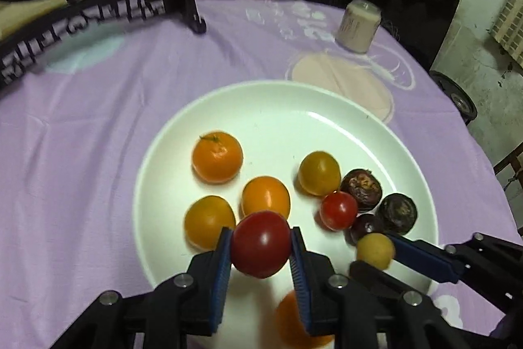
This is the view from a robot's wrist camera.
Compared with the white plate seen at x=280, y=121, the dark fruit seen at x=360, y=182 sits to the right in the photo.
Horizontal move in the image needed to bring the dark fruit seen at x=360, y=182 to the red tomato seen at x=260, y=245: left.
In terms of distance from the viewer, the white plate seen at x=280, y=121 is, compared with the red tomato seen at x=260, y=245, farther.
